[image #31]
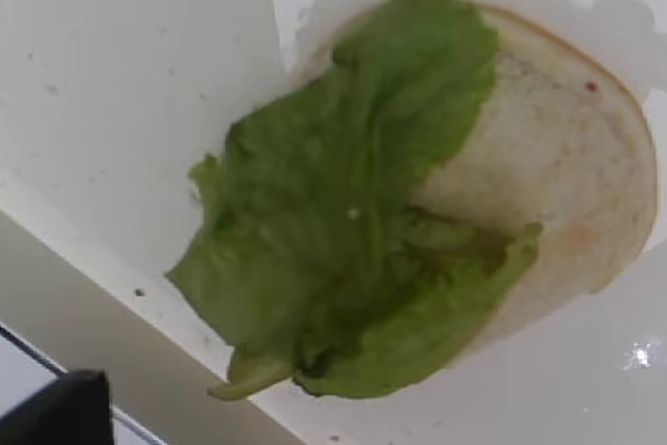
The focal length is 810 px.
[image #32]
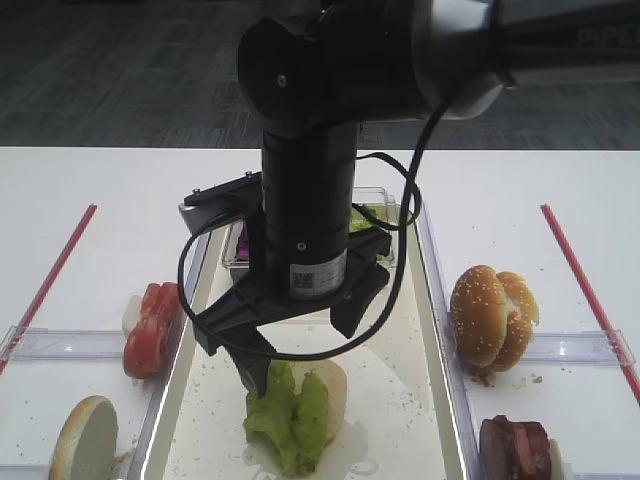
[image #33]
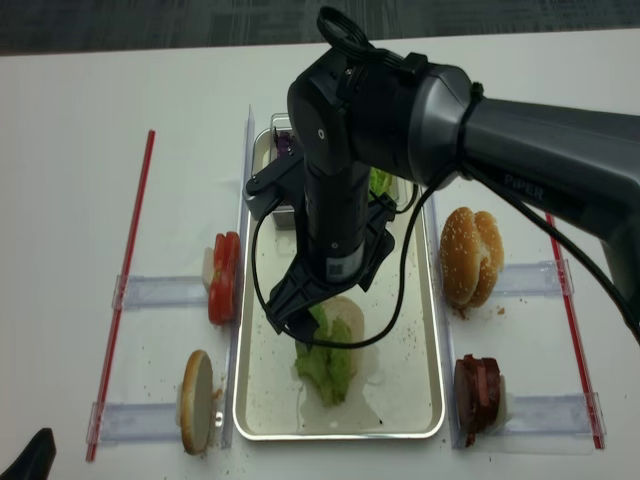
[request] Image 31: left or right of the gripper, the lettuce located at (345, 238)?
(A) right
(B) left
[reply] B
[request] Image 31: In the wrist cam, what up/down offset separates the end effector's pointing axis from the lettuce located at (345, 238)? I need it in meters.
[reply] up 0.007 m
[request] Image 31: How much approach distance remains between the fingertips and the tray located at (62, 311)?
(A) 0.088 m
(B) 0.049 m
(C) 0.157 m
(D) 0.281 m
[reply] A
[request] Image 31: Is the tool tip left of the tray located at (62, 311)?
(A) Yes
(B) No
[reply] B
